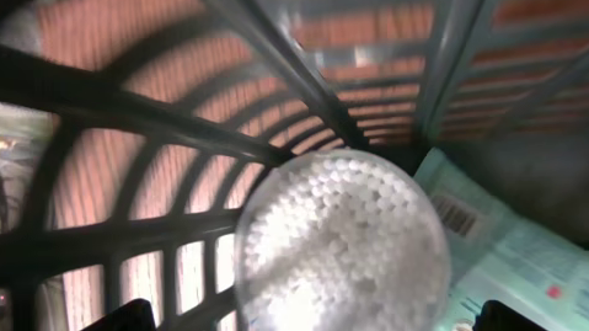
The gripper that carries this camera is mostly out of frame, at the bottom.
**Compute the distance along the gripper's forward axis from the finger tips to the barcode at <458, 217>. Tell me briefly.**
Approximately 10.6 centimeters.

**Is the barcode at <458, 217> further left than the gripper is? Yes or no?**
No

